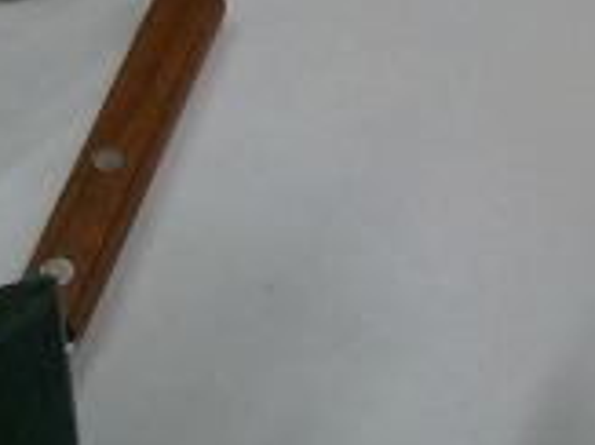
The distance from point (122, 16) to the wooden handle at (133, 129) is 49 mm.
The wooden handle at (133, 129) is at a depth of 166 mm.
The photo places point (209, 231) at a depth of 162 mm.
In this image, the depth of point (527, 384) is roughly 144 mm.
The depth at point (469, 395) is 142 mm.
Of point (122, 16) and point (348, 417), the one sitting further away is point (122, 16).
